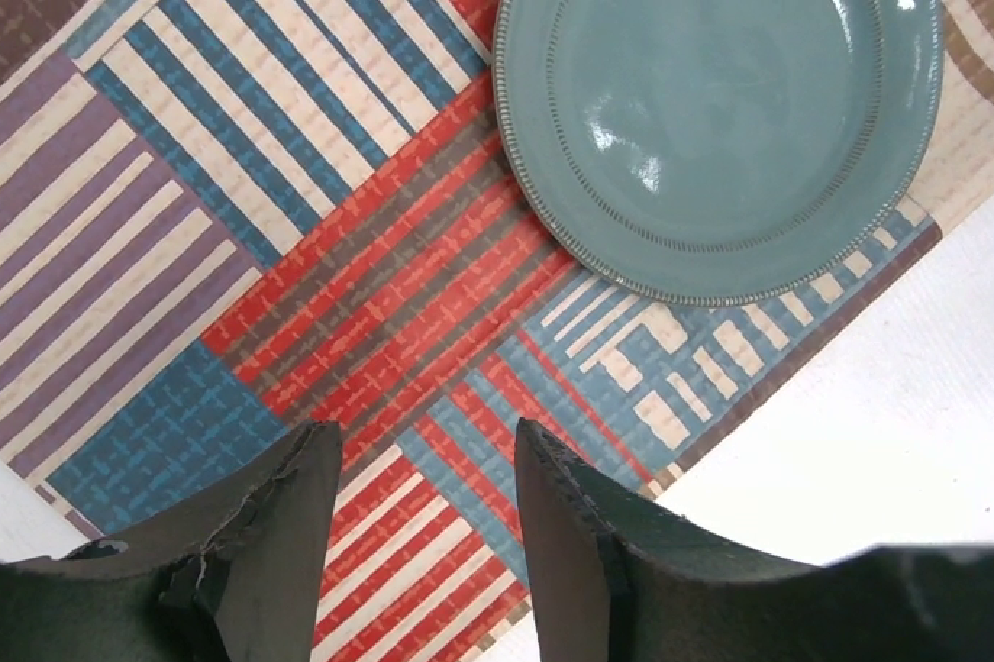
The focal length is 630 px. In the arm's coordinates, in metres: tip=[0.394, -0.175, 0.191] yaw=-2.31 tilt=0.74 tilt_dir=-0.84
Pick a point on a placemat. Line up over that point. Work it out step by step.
Placemat: pixel (176, 238)
Where the gripper would land: (407, 340)
Offset right in the image ~ -0.111 m
Offset up in the image ~ 0.050 m
Image right, in the arm's axes = (cos(yaw), sin(yaw)) = (cos(-2.31), sin(-2.31)) = (-0.674, -0.739)
Image up, in the arm's axes = (-sin(yaw), cos(yaw)) = (0.739, -0.674)
Move = offset right * image right + offset up * image up = -0.111 * (-0.674, -0.739) + 0.050 * (0.739, -0.674) = (0.112, 0.048) m
Target = tip + move = (0.394, -0.175) + (0.112, 0.048) = (0.506, -0.127) m
Distance to move = sqrt(0.112**2 + 0.048**2) = 0.122 m
Lined up to begin with (within 0.02 m)? 0.122 >= 0.02, so no
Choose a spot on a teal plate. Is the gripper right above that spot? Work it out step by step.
Teal plate: pixel (717, 122)
Where the gripper would land: (407, 340)
Offset right in the image ~ 0.154 m
Offset up in the image ~ 0.108 m
Image right, in the arm's axes = (cos(yaw), sin(yaw)) = (cos(-2.31), sin(-2.31)) = (-0.674, -0.739)
Image up, in the arm's axes = (-sin(yaw), cos(yaw)) = (0.739, -0.674)
Move = offset right * image right + offset up * image up = 0.154 * (-0.674, -0.739) + 0.108 * (0.739, -0.674) = (-0.024, -0.187) m
Target = tip + move = (0.394, -0.175) + (-0.024, -0.187) = (0.370, -0.362) m
Distance to move = sqrt((-0.024)**2 + (-0.187)**2) = 0.189 m
Lined up (within 0.02 m)? 0.189 >= 0.02, so no
